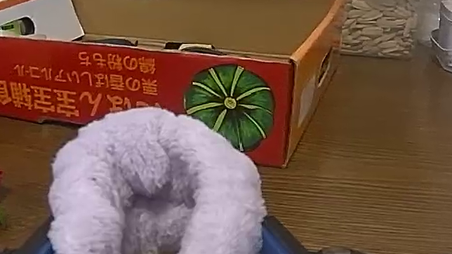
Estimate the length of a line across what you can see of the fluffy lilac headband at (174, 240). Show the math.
Actual span ≈ 5.0 cm
Endpoints: (48, 235), (260, 244)
Apparent span = √((260 − 48)² + (244 − 235)²) = 212 px
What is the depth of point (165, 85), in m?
0.332
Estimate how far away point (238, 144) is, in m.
0.325
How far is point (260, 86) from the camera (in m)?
0.303
